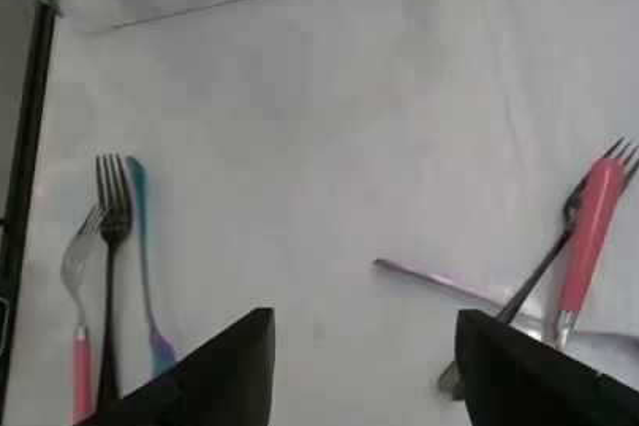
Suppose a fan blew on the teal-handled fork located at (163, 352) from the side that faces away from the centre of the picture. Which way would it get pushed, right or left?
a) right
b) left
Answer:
a
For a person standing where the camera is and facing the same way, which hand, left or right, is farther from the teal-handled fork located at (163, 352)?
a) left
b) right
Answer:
b
